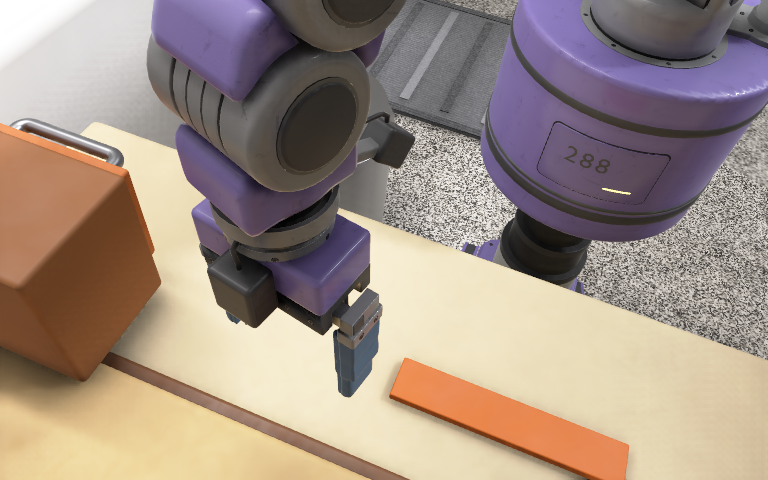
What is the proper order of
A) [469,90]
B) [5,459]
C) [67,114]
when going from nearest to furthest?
[5,459], [67,114], [469,90]

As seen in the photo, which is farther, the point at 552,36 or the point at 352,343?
the point at 552,36

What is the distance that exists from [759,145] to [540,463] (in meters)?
2.19

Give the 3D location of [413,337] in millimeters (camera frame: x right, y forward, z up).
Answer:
(35, 727, -117)

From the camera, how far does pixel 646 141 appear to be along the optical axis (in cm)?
71.9

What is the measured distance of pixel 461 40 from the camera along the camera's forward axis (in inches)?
100.90

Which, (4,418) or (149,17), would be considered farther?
(149,17)

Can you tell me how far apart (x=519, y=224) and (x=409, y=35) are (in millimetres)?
1694

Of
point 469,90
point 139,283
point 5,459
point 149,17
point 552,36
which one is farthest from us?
point 469,90

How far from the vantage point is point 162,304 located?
0.73 m

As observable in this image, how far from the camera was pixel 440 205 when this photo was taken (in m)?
2.00

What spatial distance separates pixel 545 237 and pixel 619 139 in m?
0.35

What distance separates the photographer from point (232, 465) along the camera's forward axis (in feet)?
1.93

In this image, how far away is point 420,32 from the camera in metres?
2.57

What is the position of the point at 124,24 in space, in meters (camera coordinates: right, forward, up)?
(-0.451, 1.057, 0.375)

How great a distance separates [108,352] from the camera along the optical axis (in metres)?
0.65

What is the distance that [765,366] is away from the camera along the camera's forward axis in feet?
2.44

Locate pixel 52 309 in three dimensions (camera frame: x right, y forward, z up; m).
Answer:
(-0.291, 0.534, -0.061)

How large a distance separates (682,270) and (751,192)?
51.7cm

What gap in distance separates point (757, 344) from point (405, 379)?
1.53m

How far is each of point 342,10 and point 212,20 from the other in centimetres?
4.9

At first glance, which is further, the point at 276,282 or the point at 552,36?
the point at 552,36

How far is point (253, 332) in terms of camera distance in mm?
713
